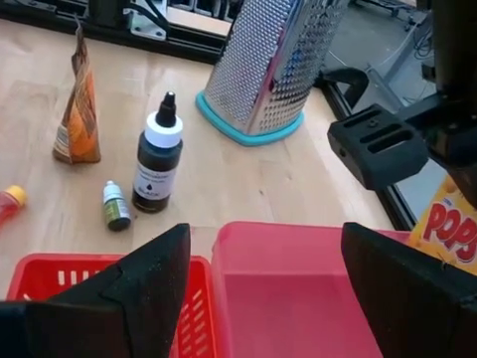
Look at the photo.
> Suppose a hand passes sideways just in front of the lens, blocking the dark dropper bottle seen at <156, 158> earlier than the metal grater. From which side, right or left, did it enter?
left
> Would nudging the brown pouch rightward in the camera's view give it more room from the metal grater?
no
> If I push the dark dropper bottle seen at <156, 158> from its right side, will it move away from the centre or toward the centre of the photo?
away from the centre
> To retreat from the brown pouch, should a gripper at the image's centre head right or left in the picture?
right
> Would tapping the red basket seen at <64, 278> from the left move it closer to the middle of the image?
yes
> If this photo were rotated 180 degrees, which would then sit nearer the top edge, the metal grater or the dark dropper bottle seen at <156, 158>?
the dark dropper bottle
